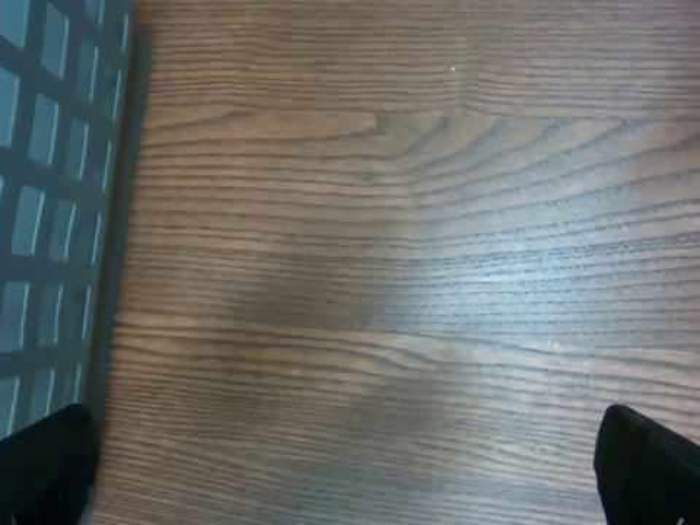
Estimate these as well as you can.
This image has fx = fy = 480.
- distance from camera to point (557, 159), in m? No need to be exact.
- 0.25 m
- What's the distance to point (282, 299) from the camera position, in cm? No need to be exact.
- 26 cm
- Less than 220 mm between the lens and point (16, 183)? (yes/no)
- Yes
